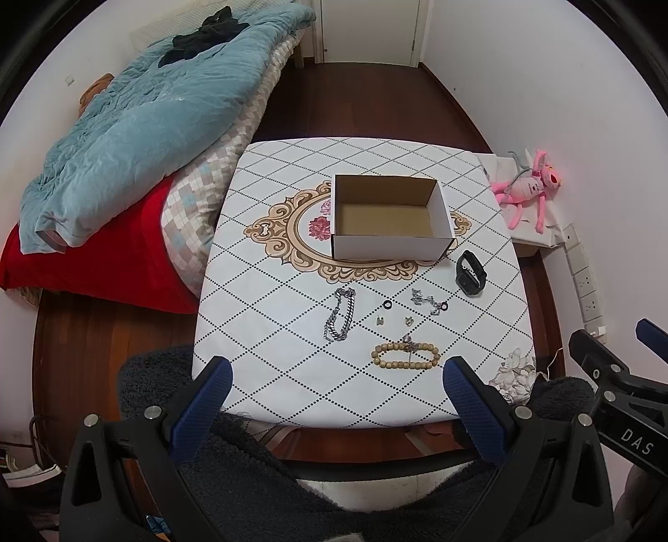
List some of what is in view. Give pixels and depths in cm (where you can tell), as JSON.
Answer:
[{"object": "wooden bead bracelet", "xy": [405, 356]}, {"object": "open white cardboard box", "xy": [390, 246], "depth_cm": 35.6}]

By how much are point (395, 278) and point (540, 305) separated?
852 millimetres

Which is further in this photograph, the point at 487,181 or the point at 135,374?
the point at 487,181

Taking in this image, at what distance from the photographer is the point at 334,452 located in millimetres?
642

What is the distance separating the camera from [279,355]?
343 millimetres

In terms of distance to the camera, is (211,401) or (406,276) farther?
(406,276)

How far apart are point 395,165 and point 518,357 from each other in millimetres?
432

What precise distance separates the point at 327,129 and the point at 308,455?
1.437 meters

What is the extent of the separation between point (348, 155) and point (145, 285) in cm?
55.3

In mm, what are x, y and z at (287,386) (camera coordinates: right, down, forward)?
(-65, 140, 326)

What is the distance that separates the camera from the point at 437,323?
357mm

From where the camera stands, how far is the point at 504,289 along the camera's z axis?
1.230 ft

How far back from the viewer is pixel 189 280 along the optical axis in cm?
46.6

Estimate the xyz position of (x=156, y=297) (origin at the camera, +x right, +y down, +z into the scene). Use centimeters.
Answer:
(-44.2, 3.5, 52.2)

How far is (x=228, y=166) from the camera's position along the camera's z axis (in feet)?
1.674

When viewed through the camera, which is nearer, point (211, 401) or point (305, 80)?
point (211, 401)

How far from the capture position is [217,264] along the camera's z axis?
15.61 inches

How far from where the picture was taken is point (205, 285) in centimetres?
38.3
